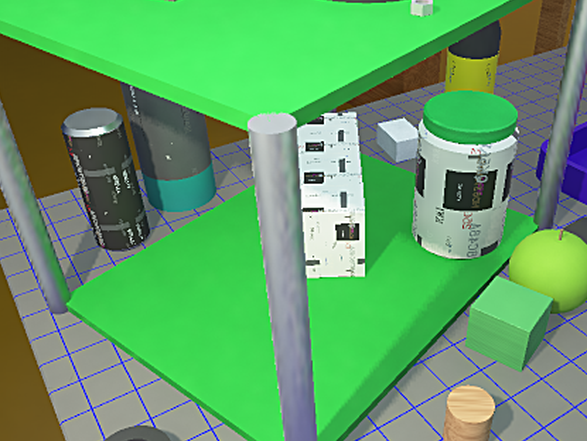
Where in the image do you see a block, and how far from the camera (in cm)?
(398,139), 77.1 cm

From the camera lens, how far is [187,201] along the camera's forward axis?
2.337ft

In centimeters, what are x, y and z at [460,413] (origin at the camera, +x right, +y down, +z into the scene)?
(11.3, 13.1, 42.4)

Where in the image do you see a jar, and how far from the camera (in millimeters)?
(464, 173), 544 millimeters

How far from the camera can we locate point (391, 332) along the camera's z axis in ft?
1.743

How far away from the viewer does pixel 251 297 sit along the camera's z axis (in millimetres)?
581

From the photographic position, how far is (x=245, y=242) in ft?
2.131

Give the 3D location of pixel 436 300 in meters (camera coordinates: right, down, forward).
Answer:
(0.127, 0.071, 0.560)

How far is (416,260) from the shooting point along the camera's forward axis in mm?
608

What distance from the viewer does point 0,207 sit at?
203.1 centimetres

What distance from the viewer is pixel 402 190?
71.2 centimetres

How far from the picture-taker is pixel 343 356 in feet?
1.684

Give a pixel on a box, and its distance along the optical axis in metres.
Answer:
(333, 197), 0.574 metres
